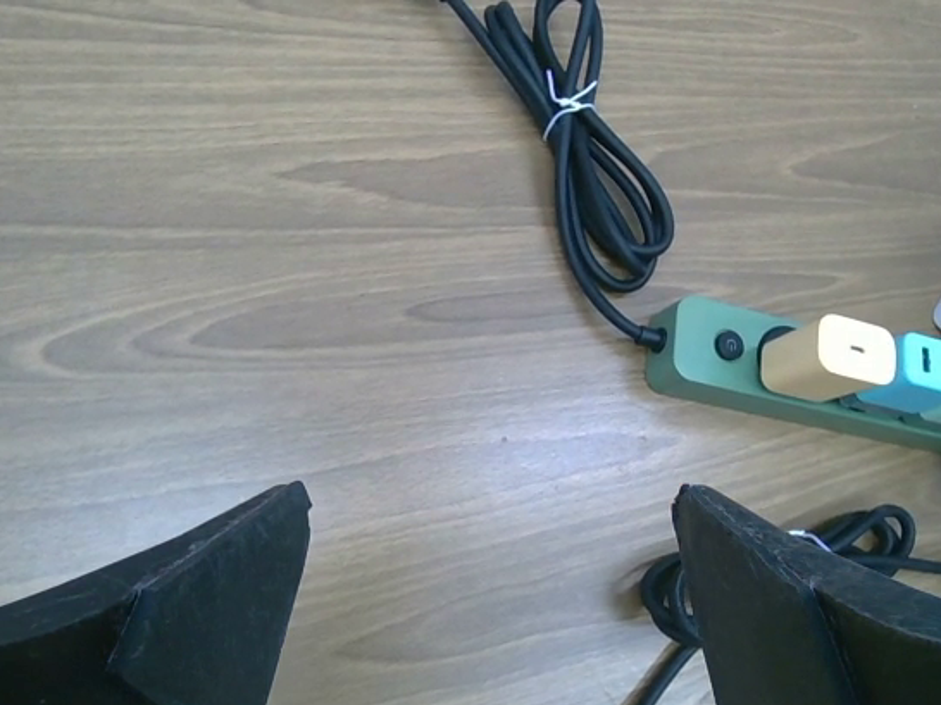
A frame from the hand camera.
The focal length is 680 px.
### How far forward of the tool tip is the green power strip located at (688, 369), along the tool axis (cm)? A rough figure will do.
14 centimetres

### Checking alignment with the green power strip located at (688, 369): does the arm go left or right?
Right

